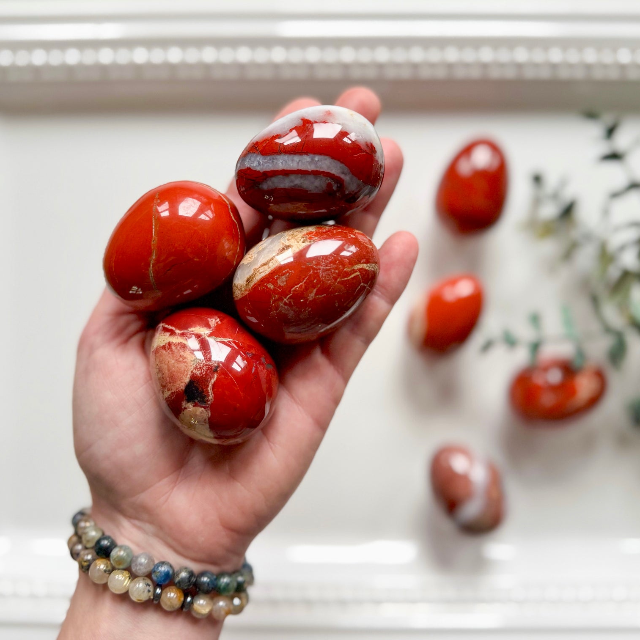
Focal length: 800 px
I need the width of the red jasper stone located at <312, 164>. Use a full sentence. The width of the red jasper stone located at <312, 164> is 39 mm.
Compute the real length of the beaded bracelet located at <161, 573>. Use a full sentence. At its longest, the beaded bracelet located at <161, 573> measures roughly 69 mm.
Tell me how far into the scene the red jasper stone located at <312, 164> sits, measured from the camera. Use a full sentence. The camera is separated from the red jasper stone located at <312, 164> by 275 mm.
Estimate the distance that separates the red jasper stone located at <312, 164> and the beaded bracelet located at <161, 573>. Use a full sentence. Measured in 3D, the distance from the red jasper stone located at <312, 164> to the beaded bracelet located at <161, 573> is 157 mm.
